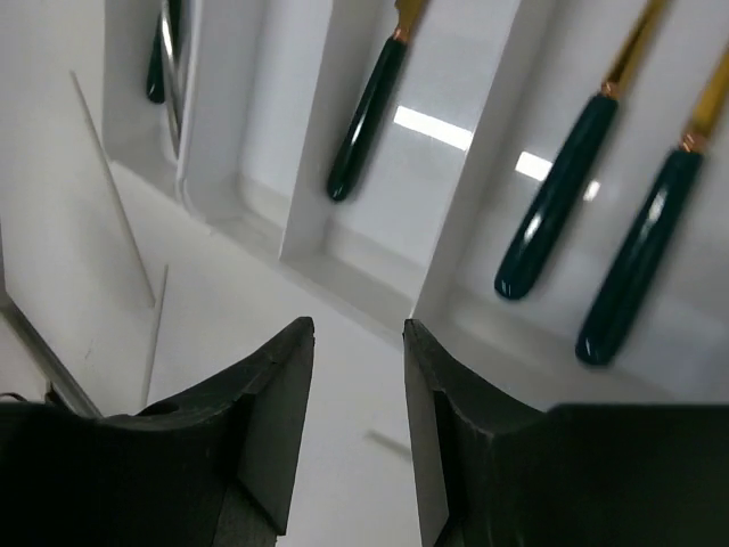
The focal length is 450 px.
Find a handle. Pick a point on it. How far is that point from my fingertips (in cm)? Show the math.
Where the fingertips would meet: pixel (356, 327), depth ≈ 14.9 cm
Handle: pixel (619, 301), depth ≈ 15.4 cm
Forward = object depth - fingertip depth = 15.4 - 14.9 = 0.5 cm
Right of the fingertips ≈ 9.1 cm
Down from the fingertips ≈ -0.8 cm
Distance = √(forward² + right² + down²) = √(0.5² + 9.1² + (-0.8)²) = 9.1 cm
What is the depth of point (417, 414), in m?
0.102
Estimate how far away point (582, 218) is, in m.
0.165
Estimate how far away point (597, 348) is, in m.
0.161
